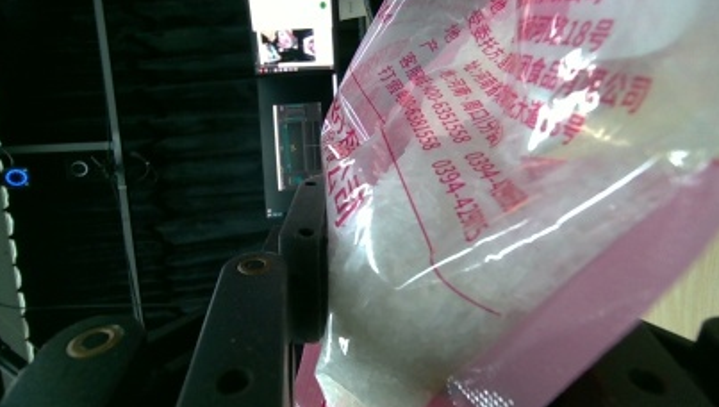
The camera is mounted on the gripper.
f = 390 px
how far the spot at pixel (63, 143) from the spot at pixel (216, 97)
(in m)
0.72 m.
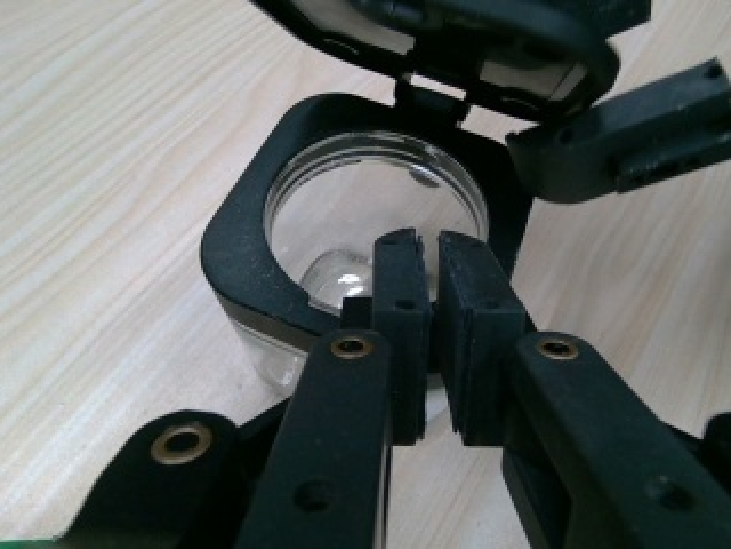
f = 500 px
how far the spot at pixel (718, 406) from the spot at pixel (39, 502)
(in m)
0.25 m.
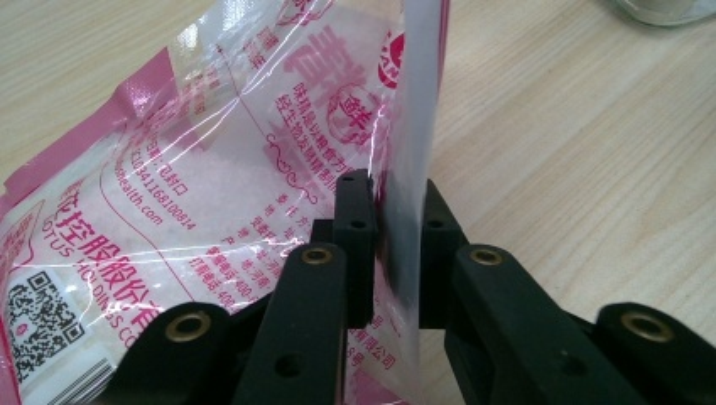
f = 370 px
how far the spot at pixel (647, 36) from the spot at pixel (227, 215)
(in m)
0.19 m.
